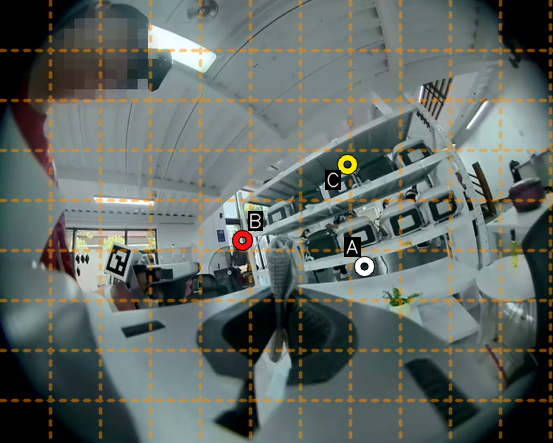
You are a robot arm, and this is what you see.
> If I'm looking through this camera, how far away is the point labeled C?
I'd say 4.0 ft.
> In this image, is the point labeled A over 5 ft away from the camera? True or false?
true
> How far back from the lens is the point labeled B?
17.5 ft from the camera.
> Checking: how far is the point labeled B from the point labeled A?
~14.6 ft
